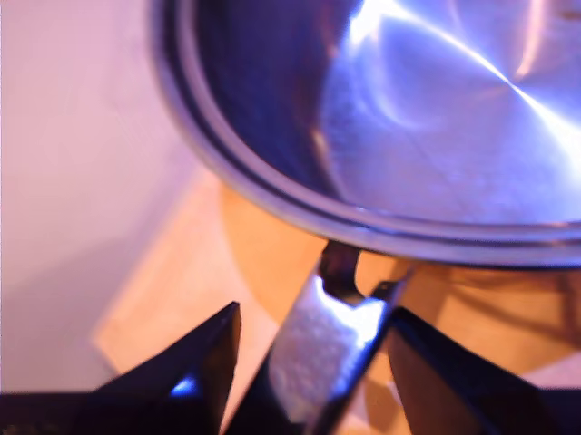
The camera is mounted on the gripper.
depth of the spot at column 202, row 350
Answer: 98 millimeters.
What's farther from the viewpoint: the spot at column 115, row 395 or the spot at column 9, row 286?
Answer: The spot at column 9, row 286.
What's the straight distance from the spot at column 9, row 286 over to the spot at column 198, row 252?
Answer: 166 millimeters.
Range to the spot at column 38, row 285?
Answer: 323 millimeters.
How far are the spot at column 473, row 360 and the spot at column 166, row 366 from each other?
Answer: 67 millimeters.
What's the spatial distance between the spot at column 202, row 350 and the spot at column 115, row 395?
Answer: 27 millimeters.
What's the camera depth reading for the spot at column 198, row 252?
Answer: 278 millimeters.
